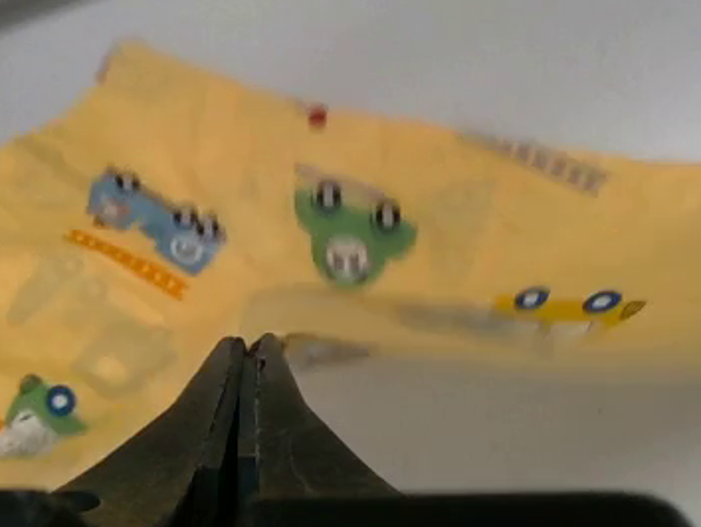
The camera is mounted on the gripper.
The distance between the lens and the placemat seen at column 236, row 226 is 537 millimeters.
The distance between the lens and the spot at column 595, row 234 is 438 millimeters.
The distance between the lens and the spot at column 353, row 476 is 83 millimeters.
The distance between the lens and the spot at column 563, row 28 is 471 millimeters.
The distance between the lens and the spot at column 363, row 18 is 538 millimeters.
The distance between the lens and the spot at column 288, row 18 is 569 millimeters.
